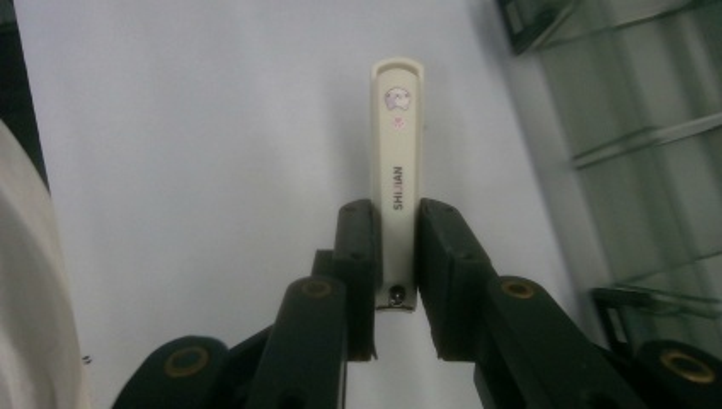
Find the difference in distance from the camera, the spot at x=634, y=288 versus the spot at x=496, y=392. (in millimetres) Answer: 57
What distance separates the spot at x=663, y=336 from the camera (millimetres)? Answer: 106
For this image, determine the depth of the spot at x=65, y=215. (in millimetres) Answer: 138
